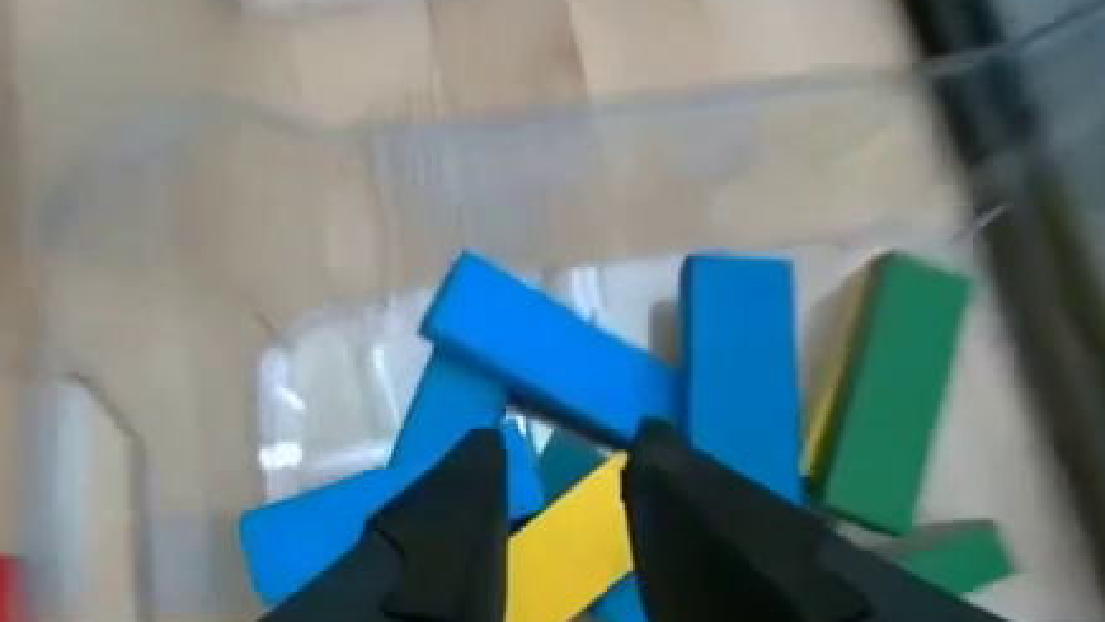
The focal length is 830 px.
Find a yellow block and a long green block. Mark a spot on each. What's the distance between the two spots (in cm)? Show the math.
Yellow block: at (562, 559), depth ≈ 20.7 cm
Long green block: at (890, 384), depth ≈ 22.1 cm
Difference across the image ≈ 9.9 cm
Depth difference = 22.1 − 20.7 = 1.4 cm
Distance = √(difference across the image² + depth difference²) = √(9.9² + 1.4²) = 10.0 cm
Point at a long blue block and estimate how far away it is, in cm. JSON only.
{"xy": [549, 351], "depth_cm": 22.1}
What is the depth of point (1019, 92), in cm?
26.6
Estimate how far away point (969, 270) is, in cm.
26.3
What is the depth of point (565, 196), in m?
0.269
